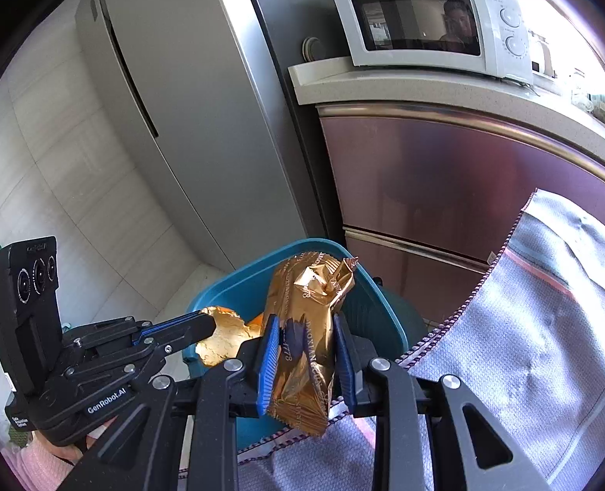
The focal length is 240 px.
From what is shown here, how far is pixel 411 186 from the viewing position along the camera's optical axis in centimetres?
41.9

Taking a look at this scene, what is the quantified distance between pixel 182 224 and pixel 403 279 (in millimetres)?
1032

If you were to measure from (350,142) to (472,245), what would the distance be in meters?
0.33

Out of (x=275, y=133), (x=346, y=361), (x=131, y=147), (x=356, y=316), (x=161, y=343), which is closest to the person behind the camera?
(x=346, y=361)

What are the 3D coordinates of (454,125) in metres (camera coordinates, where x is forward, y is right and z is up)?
(0.285, 0.238, 0.197)

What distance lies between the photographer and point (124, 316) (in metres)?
1.05

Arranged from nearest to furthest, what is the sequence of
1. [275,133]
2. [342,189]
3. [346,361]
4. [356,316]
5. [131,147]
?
[346,361]
[356,316]
[275,133]
[342,189]
[131,147]

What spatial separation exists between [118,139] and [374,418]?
4.428 ft

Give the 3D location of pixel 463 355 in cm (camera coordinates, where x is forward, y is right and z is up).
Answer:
(9.4, 8.5, -5.6)

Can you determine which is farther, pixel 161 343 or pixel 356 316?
pixel 356 316

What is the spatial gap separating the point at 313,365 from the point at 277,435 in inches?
2.02

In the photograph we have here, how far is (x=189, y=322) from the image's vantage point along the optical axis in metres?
0.14

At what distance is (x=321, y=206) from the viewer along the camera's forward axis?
1.953 feet

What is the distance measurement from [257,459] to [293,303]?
8.9 cm

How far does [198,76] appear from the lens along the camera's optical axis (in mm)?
365

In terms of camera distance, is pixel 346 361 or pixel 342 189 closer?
pixel 346 361

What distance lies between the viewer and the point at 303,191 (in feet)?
1.74

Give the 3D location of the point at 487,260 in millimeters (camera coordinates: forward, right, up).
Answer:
(400, 401, -24)

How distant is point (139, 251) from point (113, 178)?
43.0 cm

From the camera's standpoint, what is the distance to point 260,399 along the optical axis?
0.210 feet

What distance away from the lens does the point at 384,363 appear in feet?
0.24

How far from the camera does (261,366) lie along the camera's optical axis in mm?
76
